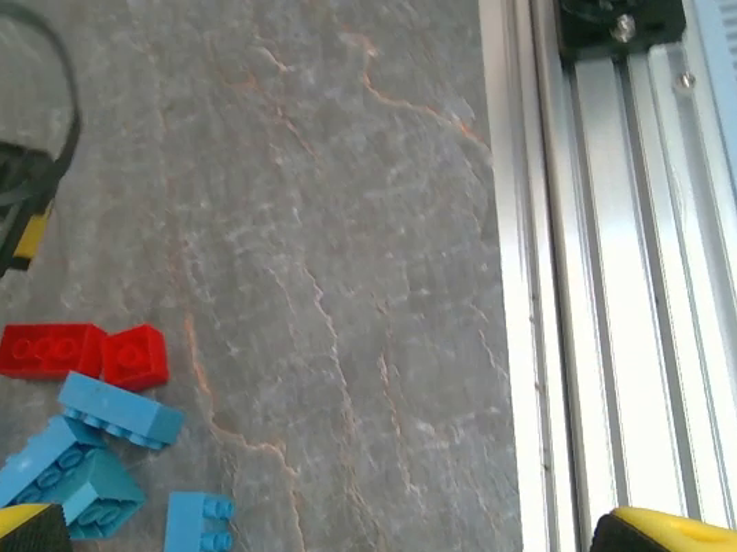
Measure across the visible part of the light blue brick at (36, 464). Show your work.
Actual size ≈ 2.7 cm
Edges: (23, 449), (53, 485)
Apparent size = √((53 − 23)² + (485 − 449)²) = 47 px
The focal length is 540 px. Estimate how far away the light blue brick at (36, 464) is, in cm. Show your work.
Depth = focal length × actual size / apparent size = 540 × 2.7 / 47 = 31.0 cm
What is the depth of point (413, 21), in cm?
38.3
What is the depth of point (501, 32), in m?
0.364
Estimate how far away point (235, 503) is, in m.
0.296
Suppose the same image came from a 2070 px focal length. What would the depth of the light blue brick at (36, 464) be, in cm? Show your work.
Depth = focal length × actual size / apparent size = 2070 × 2.7 / 47 = 118.9 cm
